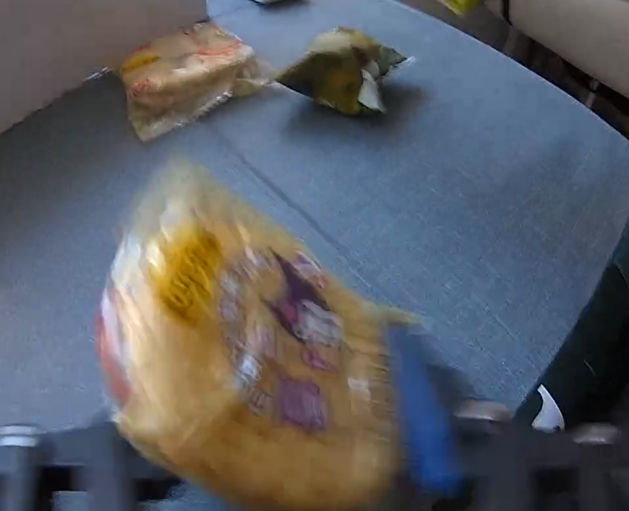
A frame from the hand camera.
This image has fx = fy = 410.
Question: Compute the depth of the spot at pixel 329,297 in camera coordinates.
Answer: 0.104 m

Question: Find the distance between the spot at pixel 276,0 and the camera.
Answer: 0.280 m

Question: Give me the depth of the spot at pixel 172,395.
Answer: 0.066 m

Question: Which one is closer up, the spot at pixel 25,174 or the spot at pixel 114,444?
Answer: the spot at pixel 114,444

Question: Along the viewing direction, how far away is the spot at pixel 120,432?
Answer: 0.074 m

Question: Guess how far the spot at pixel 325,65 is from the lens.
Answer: 0.179 m

